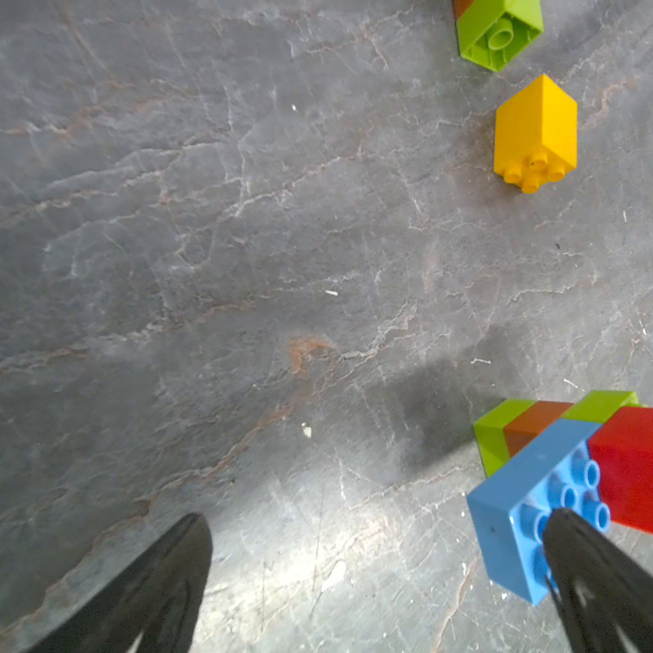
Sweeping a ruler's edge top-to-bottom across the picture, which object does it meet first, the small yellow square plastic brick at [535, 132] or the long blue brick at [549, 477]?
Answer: the small yellow square plastic brick
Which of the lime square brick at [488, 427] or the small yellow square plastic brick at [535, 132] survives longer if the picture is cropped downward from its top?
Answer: the lime square brick
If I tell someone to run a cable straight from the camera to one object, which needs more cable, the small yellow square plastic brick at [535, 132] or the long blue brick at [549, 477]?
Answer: the small yellow square plastic brick
